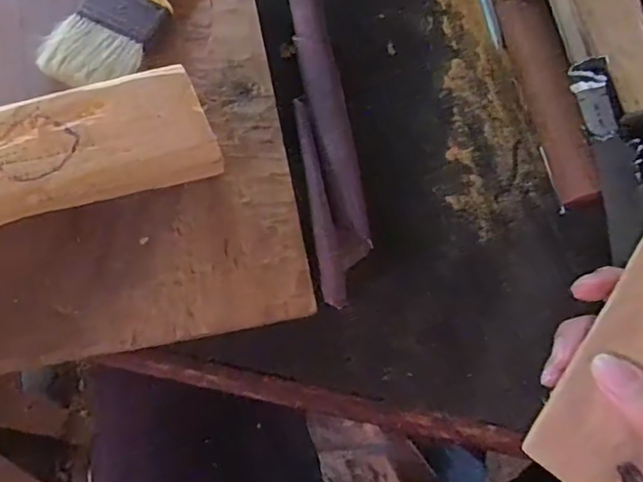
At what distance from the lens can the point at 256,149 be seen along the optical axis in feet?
0.986

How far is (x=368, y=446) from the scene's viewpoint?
39.9 cm

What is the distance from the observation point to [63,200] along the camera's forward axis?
0.252 metres

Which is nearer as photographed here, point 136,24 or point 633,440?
point 633,440

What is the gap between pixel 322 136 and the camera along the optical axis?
31.6 cm

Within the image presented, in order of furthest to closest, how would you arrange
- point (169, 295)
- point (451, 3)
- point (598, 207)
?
point (451, 3)
point (598, 207)
point (169, 295)

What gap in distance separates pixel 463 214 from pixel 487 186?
2.4 centimetres

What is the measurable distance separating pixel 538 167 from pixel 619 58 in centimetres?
7.2

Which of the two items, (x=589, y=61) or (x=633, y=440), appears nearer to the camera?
(x=633, y=440)

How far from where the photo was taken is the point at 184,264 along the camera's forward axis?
28.6cm

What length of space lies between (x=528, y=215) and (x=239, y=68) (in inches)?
7.36

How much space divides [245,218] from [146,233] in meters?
0.052

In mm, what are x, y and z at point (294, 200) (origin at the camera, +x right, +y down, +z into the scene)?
(-15, -22, 296)

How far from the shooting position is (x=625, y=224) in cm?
30.2

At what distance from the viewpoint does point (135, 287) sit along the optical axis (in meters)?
0.282

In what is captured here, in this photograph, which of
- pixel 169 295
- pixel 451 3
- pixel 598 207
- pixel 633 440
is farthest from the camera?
pixel 451 3

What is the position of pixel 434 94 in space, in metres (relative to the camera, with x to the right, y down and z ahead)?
(0.069, -0.090, 0.343)

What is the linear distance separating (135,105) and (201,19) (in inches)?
3.46

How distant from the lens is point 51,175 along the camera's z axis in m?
0.247

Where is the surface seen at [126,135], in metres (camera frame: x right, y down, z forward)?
(-0.091, -0.049, 0.254)

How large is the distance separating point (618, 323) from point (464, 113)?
14.9cm

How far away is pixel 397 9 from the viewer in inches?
13.89

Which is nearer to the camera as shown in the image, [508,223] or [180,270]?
[180,270]
